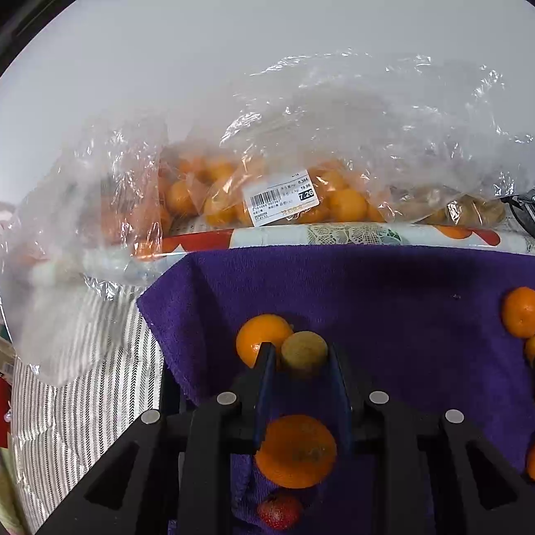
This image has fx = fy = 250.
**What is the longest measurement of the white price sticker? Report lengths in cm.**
roughly 5.7 cm

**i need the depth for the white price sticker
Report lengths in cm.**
roughly 19.6 cm

